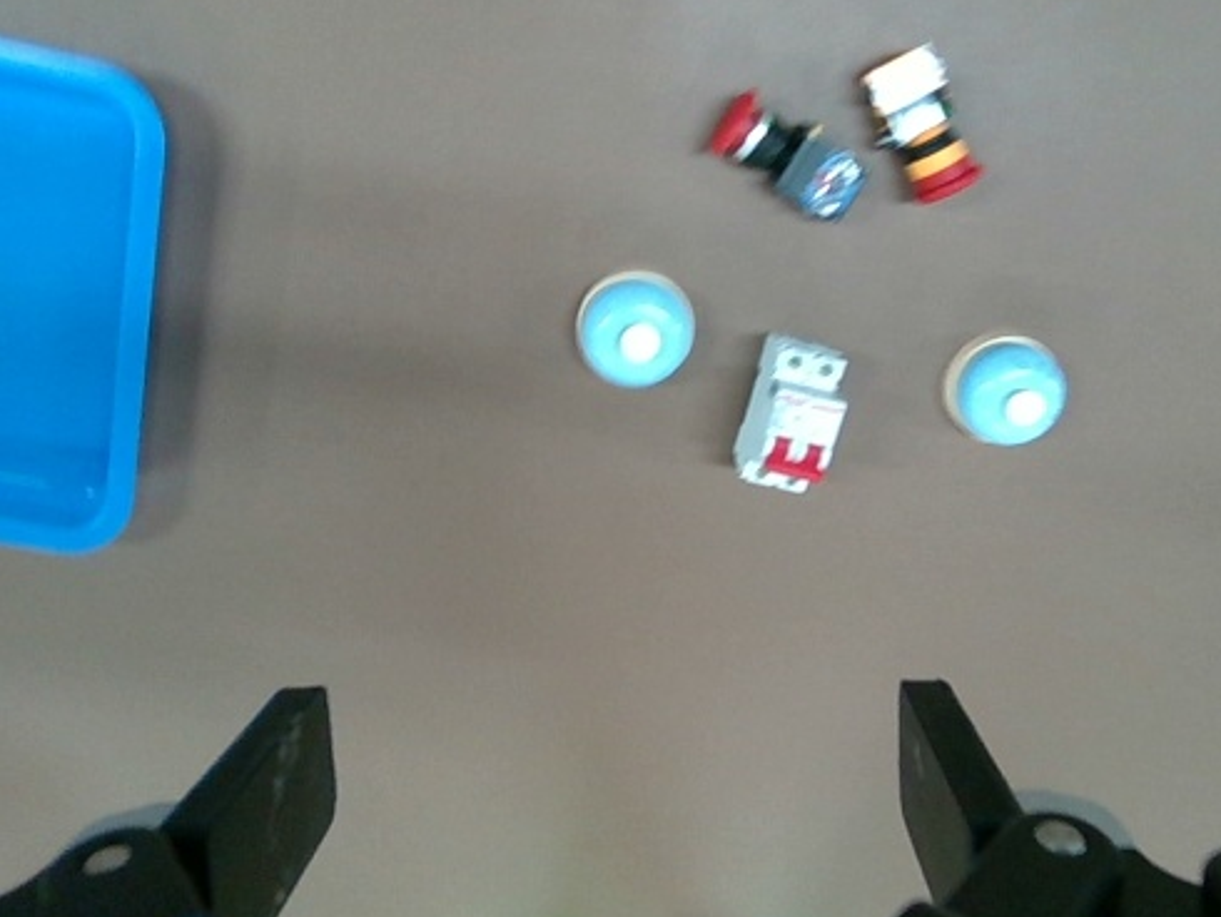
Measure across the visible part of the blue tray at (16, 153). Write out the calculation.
Real size ~ 26.3 cm
Edge pixels: (19, 46), (19, 544)
Size in the image = 544 - 46 = 498 px
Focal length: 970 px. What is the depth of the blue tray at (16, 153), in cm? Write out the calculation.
Distance from the camera = focal length * real size / size in the image = 970 * 26.3 / 498 = 51.2 cm
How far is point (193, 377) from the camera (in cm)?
53.4
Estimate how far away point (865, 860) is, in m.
0.642
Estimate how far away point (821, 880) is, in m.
0.644
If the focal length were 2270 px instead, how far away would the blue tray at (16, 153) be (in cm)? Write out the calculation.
Distance from the camera = focal length * real size / size in the image = 2270 * 26.3 / 498 = 119.9 cm
